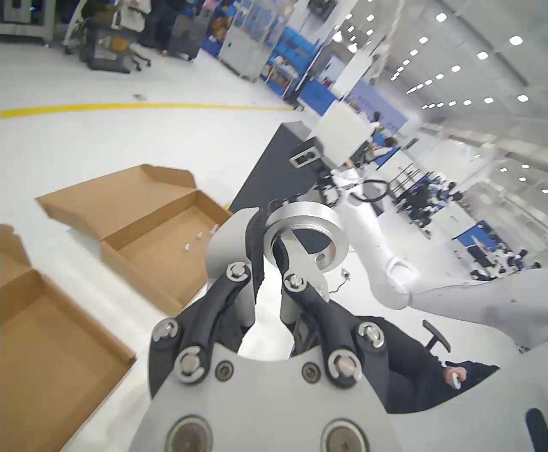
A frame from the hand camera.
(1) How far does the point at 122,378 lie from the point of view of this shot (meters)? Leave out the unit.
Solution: 0.33
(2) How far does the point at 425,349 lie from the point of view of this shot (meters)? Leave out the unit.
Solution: 1.08
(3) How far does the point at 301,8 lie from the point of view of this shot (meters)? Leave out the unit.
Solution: 4.03
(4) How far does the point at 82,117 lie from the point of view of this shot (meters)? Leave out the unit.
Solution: 1.62
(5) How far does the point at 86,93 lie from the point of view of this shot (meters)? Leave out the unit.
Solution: 1.80
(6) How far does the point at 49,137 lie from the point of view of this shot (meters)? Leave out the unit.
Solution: 1.34
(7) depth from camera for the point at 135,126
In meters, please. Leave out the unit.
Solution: 1.93
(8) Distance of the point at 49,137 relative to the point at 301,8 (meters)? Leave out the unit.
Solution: 5.35
